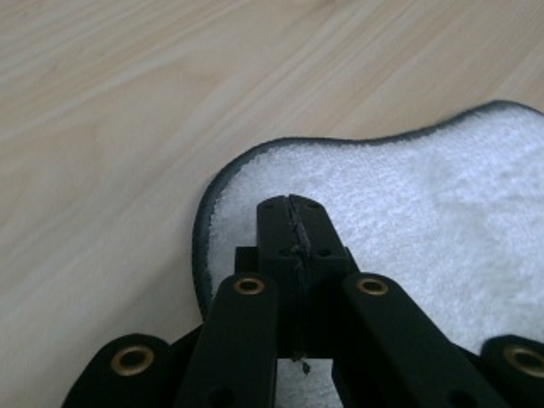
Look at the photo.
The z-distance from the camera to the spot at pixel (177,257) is 0.13 m.
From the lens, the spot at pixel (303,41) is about 0.17 m away.
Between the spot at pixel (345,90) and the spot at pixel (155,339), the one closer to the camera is the spot at pixel (155,339).
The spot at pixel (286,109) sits 0.16 m from the camera.
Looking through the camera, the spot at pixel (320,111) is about 0.16 m away.
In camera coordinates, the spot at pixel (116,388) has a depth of 0.05 m.
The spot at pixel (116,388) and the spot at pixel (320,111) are 0.13 m apart.
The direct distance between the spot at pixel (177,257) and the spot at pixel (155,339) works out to 0.07 m.
